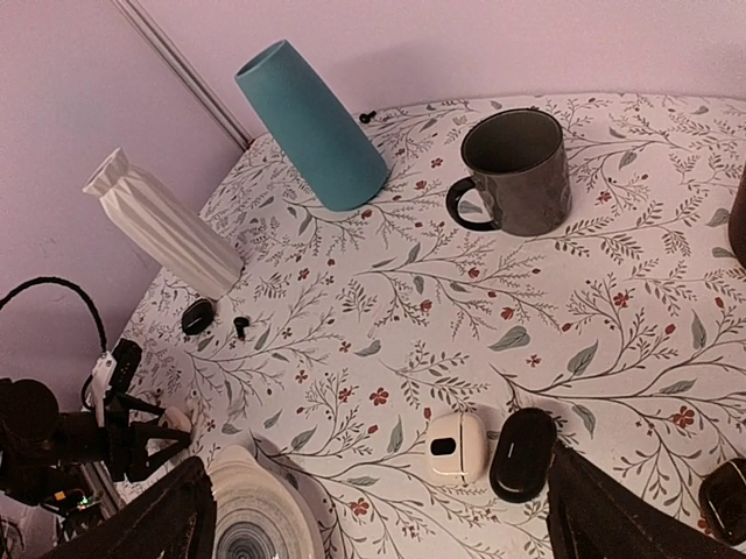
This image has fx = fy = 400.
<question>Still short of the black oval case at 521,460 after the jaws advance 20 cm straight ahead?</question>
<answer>No.</answer>
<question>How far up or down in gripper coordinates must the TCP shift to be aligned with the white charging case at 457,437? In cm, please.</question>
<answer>12.2 down</answer>
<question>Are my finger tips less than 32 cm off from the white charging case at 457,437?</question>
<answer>Yes.</answer>
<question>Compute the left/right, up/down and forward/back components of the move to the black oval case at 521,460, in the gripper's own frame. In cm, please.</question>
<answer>9.4 right; 11.6 down; 9.3 forward</answer>
